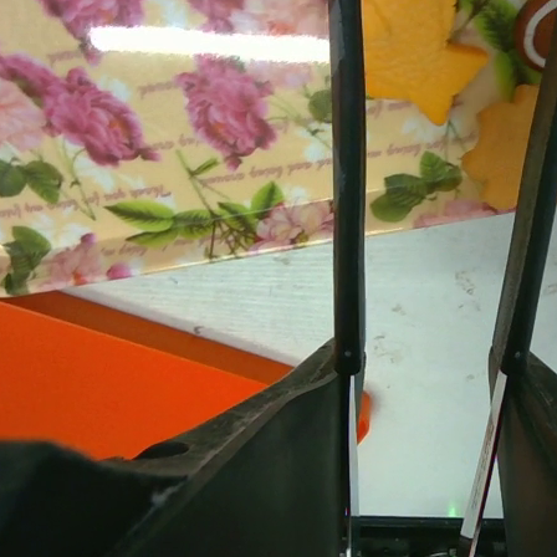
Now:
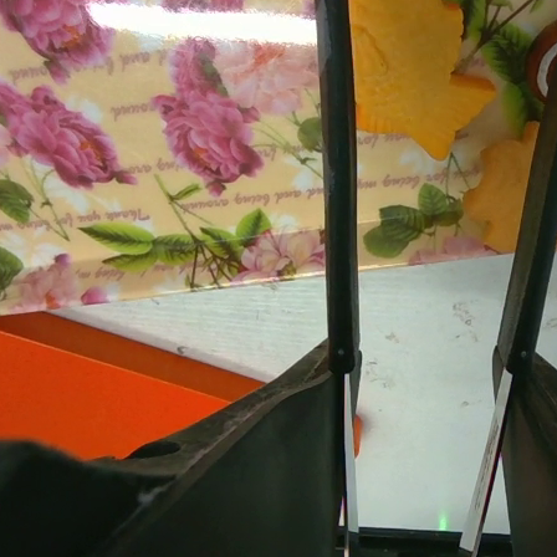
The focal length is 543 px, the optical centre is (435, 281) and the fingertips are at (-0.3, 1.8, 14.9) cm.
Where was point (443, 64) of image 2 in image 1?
[439, 31]
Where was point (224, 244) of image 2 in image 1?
[240, 217]
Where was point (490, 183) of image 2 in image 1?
[485, 143]
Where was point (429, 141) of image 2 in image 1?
[429, 106]
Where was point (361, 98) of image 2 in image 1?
[368, 64]
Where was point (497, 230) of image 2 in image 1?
[495, 188]
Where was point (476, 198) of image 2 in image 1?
[473, 158]
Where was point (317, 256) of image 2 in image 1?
[328, 224]
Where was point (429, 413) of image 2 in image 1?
[435, 389]
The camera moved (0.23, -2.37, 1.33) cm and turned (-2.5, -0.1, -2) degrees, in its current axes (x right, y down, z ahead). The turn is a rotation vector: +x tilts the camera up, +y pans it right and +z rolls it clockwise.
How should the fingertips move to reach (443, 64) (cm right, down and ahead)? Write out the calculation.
In image 1: (439, 31)
Lens distortion: small
Without the rotation = (439, 31) rotated by (2.5, 0.1, 2) degrees = (449, 2)
Disparity in y = 2 - 64 = -62 px
Pixels from centre = 2 - 281 = -279 px
Depth = (focal length * move down - pixels from centre * move ahead) / disparity = (543 * (-2.37) - (-279) * 1.33) / (-62) = (-1286.91 - (-371.07)) / (-62) = -915.84 / (-62) = 14.8 cm
Right of the camera = (x - centre x) * depth / focal length = (443 - 435) * 14.8 / 543 = 0.2 cm
Down from the camera = (y - centre y) * depth / focal length = (64 - 281) * 14.8 / 543 = -5.9 cm
Offset = (right, down, depth) - fingertips = (0.2, -5.9, 14.8) - (-0.3, 1.8, 14.9) = (0.5, -7.7, -0.1) cm
If I closed now, would that point be between the fingertips? no
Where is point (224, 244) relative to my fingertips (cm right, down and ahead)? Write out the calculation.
In image 1: (240, 217)
Lens distortion: small
Without the rotation = (240, 217) rotated by (2.5, 0.1, 2) degrees = (243, 186)
Disparity in y = 186 - 244 = -58 px
Pixels from centre = 186 - 281 = -95 px
Depth = (focal length * move down - pixels from centre * move ahead) / disparity = (543 * (-2.37) - (-95) * 1.33) / (-58) = (-1286.91 - (-126.35)) / (-58) = -1160.56 / (-58) = 20.0 cm
Right of the camera = (x - centre x) * depth / focal length = (224 - 435) * 20.0 / 543 = -7.8 cm
Down from the camera = (y - centre y) * depth / focal length = (244 - 281) * 20.0 / 543 = -1.4 cm
Offset = (right, down, depth) - fingertips = (-7.8, -1.4, 20.0) - (-0.3, 1.8, 14.9) = (-7.5, -3.2, 5.1) cm
If I closed now, would that point be between the fingertips? no
